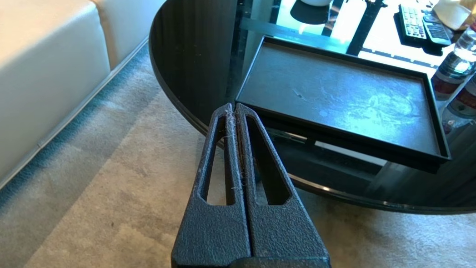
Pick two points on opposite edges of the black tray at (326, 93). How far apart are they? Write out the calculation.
True span ≈ 35.8 cm
Opposite edges: (248, 72), (441, 126)
Span in pixels = √((441 - 248)² + (126 - 72)²) = 200 px
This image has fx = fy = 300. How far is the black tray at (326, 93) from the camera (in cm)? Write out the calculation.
Distance from the camera = focal length × true span / span in pixels = 300 × 35.8 / 200 = 53.7 cm
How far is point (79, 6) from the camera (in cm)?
85.7
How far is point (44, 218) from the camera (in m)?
0.829
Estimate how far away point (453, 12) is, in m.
0.794
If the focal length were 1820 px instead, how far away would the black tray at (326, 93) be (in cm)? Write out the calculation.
Distance from the camera = focal length × true span / span in pixels = 1820 × 35.8 / 200 = 325.8 cm
